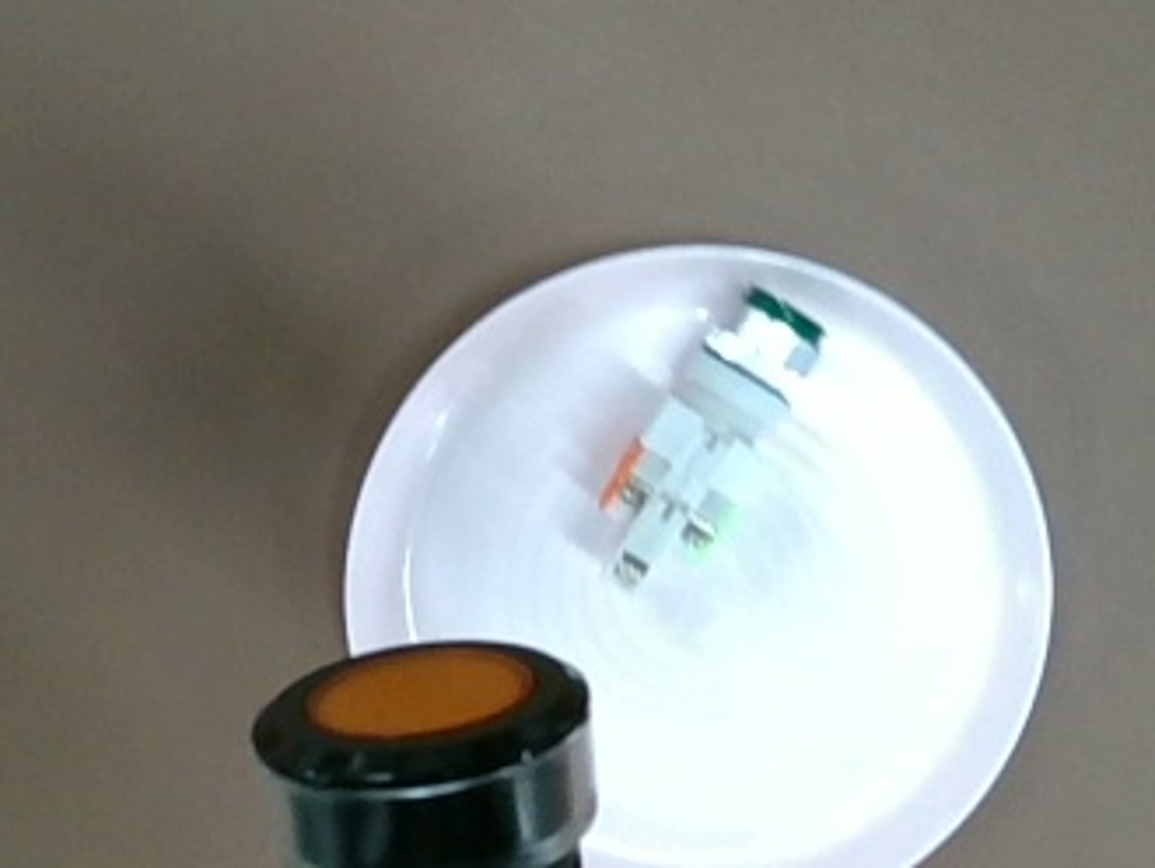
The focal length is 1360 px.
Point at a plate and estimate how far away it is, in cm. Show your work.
Pixel: (810, 687)
Edge pixels: (480, 322), (960, 817)
Apparent size = sqrt((960 - 480)^2 + (817 - 322)^2) = 690 px
Real size: about 18.4 cm
Distance from the camera = focal length * real size / apparent size = 1360 * 18.4 / 690 = 36.3 cm
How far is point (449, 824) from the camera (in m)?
0.125
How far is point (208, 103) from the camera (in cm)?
35.8
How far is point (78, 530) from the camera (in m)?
0.375
